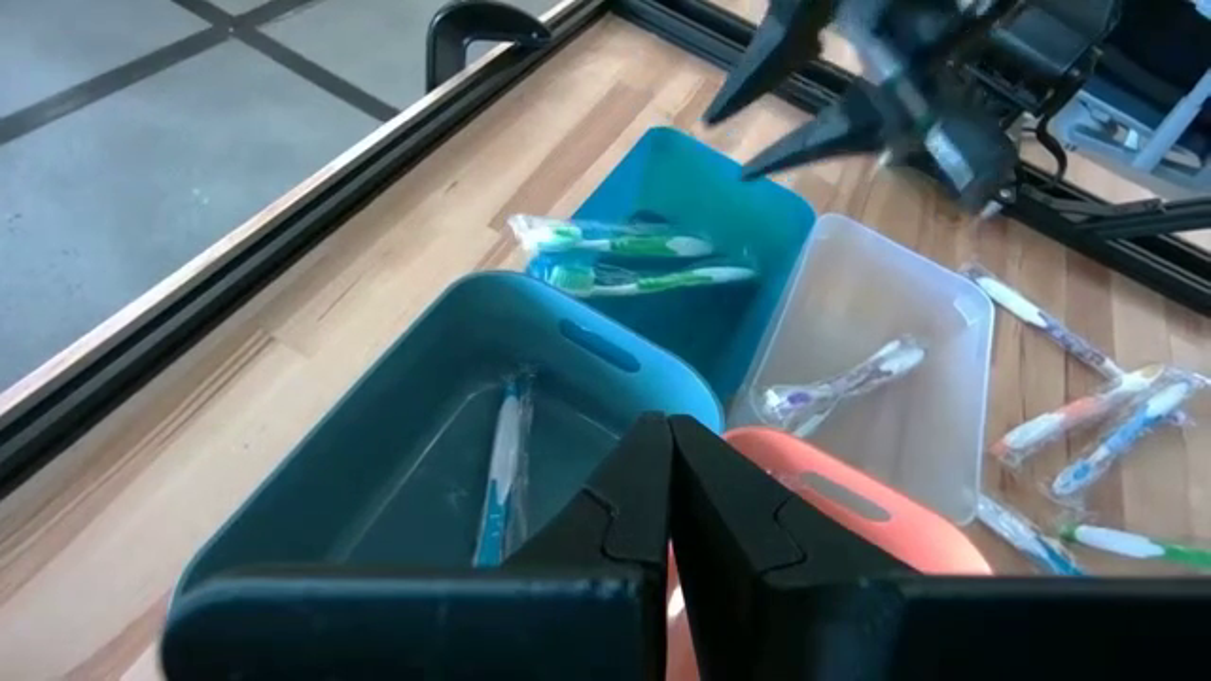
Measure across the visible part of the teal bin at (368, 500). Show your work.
Real size ≈ 19.7 cm
Edges: (184, 573), (631, 333)
Apparent size = √((631 - 184)² + (573 - 333)²) = 507 px
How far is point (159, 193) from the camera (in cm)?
137.3
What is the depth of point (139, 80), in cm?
155.8
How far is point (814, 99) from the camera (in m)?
0.59
